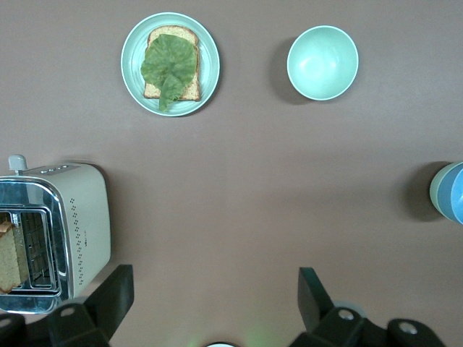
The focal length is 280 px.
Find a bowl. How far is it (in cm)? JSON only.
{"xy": [322, 65], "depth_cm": 56.7}
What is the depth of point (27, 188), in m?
0.45
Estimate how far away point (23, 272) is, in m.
0.49
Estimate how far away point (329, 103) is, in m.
0.59
